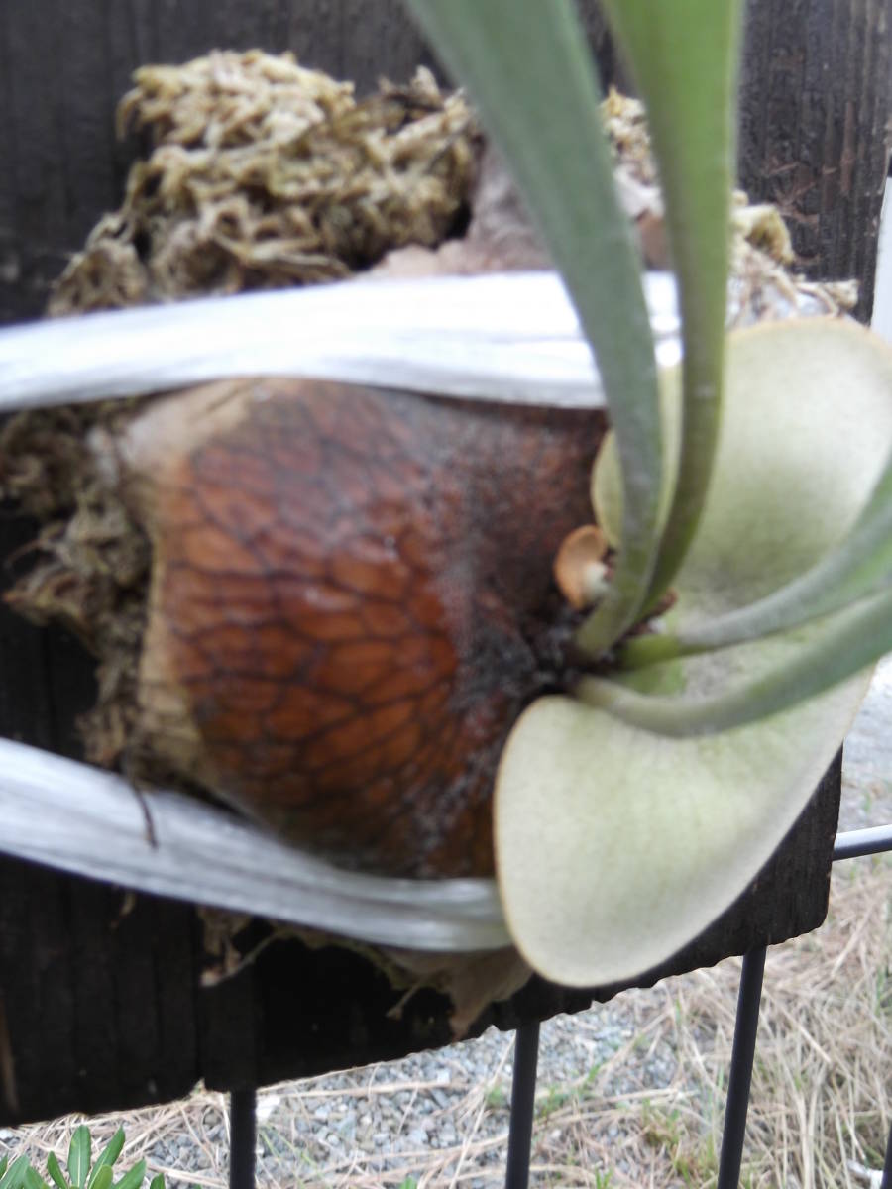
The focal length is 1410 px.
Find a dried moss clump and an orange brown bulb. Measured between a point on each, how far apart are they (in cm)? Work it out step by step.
Dried moss clump: pixel (270, 182), depth ≈ 24.2 cm
Orange brown bulb: pixel (353, 605), depth ≈ 22.7 cm
Difference across the image ≈ 7.4 cm
Depth difference = 24.2 - 22.7 = 1.5 cm
Distance = √(difference across the image² + depth difference²) = √(7.4² + 1.5²) = 7.6 cm
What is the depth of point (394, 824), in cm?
24.1
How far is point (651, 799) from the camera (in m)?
0.256
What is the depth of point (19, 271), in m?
0.246
